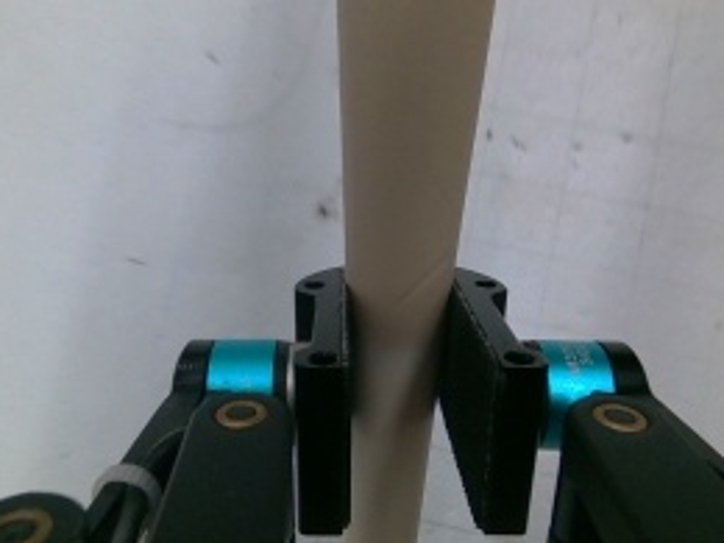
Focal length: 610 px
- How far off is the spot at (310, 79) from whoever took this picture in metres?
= 0.182
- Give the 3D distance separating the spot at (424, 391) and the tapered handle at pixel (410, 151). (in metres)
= 0.038
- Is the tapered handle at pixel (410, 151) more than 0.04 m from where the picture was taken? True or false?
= True.
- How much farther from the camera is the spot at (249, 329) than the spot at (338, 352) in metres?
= 0.096
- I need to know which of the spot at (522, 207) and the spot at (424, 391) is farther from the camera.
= spot at (522, 207)
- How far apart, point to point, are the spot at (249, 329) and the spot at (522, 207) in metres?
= 0.085
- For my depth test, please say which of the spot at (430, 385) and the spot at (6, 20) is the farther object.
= spot at (6, 20)
